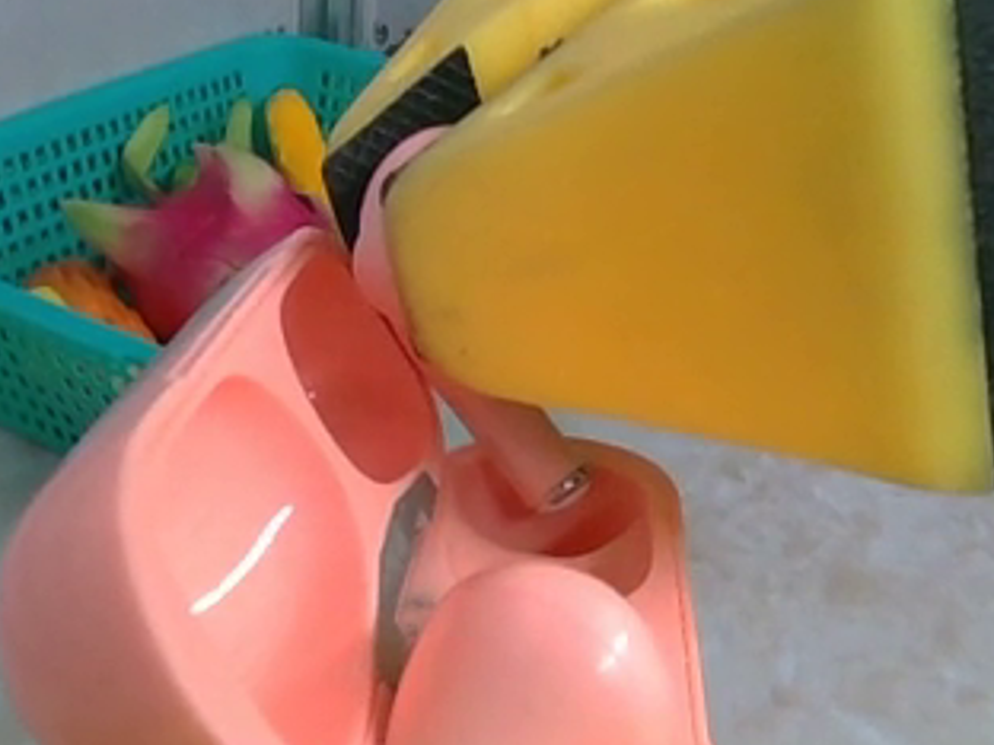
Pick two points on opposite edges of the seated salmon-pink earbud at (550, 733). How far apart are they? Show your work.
True size: about 1.5 cm
Edges: (385, 723), (671, 742)
Apparent size = sqrt((671 - 385)^2 + (742 - 723)^2) = 287 px
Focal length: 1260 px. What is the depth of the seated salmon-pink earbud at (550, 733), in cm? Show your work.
Depth = focal length * true size / apparent size = 1260 * 1.5 / 287 = 6.6 cm
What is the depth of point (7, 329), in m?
0.516
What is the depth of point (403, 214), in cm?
8.5
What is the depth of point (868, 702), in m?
0.492
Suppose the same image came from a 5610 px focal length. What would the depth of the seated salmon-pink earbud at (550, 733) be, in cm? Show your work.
Depth = focal length * true size / apparent size = 5610 * 1.5 / 287 = 29.3 cm
